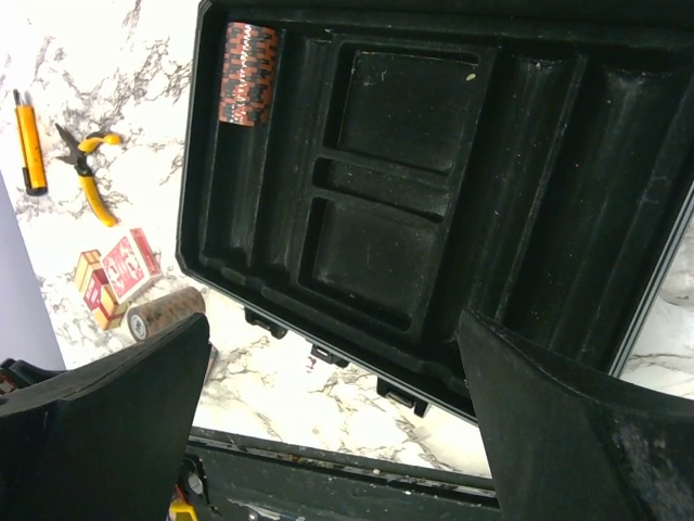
1. How far must I push the gripper forward so the fingertips line up with the brown-red poker chip roll at (249, 65)? Tell me briefly.
214 mm from the fingertips.
2. teleop check: sideways distance from claw to the black case at (451, 160)? Answer in a sentence.
It comes to 69 mm right.
3. How should I move, left or right, to get my gripper in line with the brown-red poker chip roll at (249, 65)? Answer in a sentence.
That's left.
